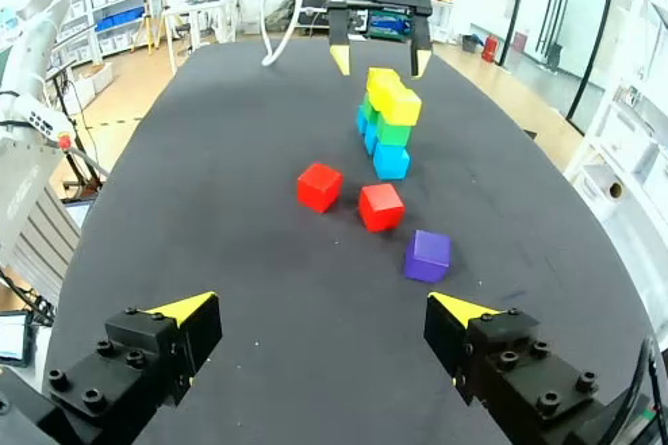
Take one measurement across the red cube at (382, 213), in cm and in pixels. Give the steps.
Actual size ≈ 4.0 cm
Edges: (377, 185), (385, 229)
Size in pixels = √((385 - 377)² + (229 - 185)²) = 45 px
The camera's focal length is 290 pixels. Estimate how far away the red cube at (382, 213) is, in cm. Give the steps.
Distance = focal length × actual size / size in pixels = 290 × 4.0 / 45 = 25.8 cm
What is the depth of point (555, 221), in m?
0.280
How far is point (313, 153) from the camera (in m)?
0.331
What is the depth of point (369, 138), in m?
0.338
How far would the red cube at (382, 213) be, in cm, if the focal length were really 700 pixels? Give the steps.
Distance = focal length × actual size / size in pixels = 700 × 4.0 / 45 = 62.2 cm
